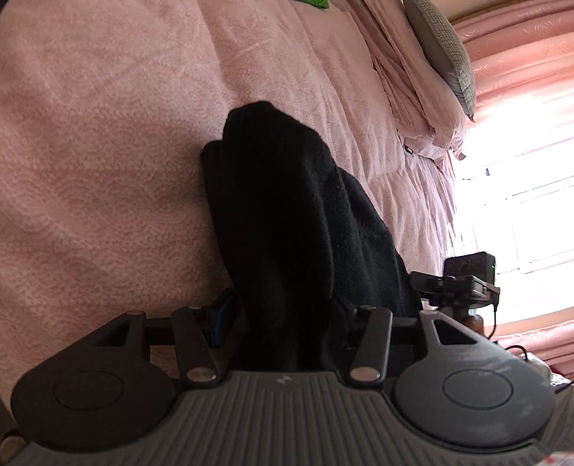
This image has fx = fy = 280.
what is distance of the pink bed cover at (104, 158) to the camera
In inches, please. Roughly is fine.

Around 5 inches.

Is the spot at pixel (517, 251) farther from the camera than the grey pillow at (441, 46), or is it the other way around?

The spot at pixel (517, 251).

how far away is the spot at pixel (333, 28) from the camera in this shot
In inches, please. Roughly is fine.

Around 19 inches.

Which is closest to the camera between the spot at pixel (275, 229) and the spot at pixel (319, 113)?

The spot at pixel (275, 229).

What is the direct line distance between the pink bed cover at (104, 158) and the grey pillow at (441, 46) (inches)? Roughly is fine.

Around 34 inches.

